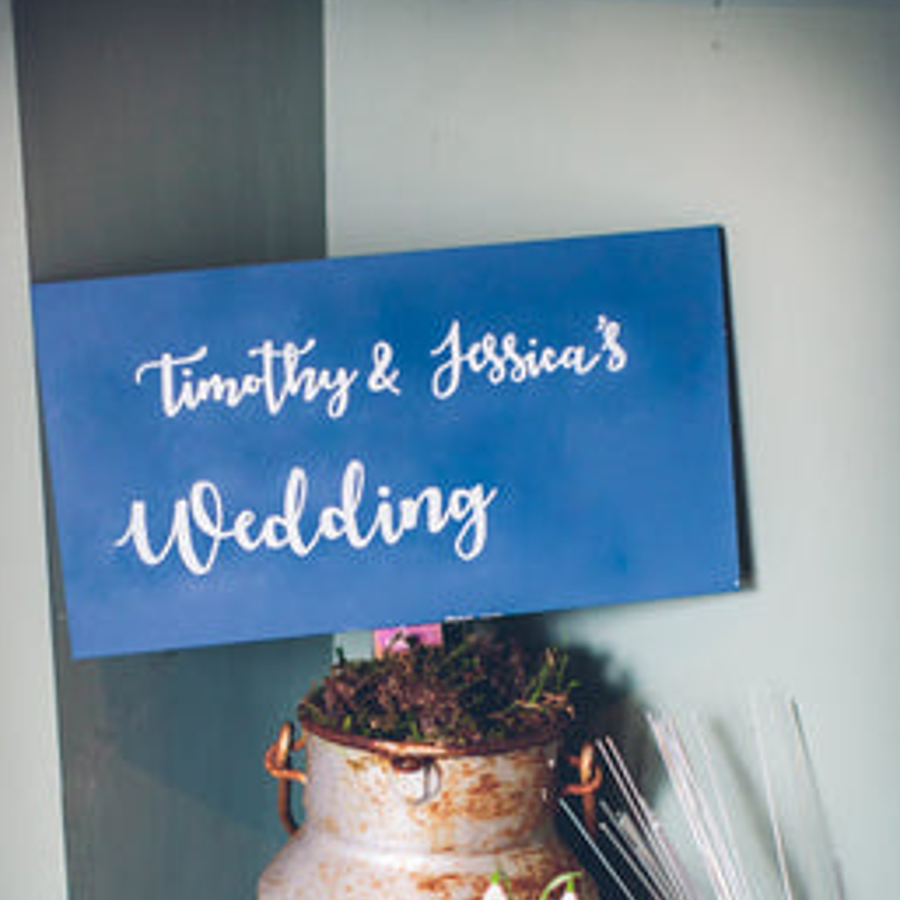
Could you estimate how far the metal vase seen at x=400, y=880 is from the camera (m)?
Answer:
1.24 m.
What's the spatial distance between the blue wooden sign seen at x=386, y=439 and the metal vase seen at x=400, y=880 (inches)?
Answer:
10 in.
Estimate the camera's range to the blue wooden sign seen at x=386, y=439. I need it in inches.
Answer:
51 in.
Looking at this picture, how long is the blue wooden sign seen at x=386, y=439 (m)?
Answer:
0.38 m.
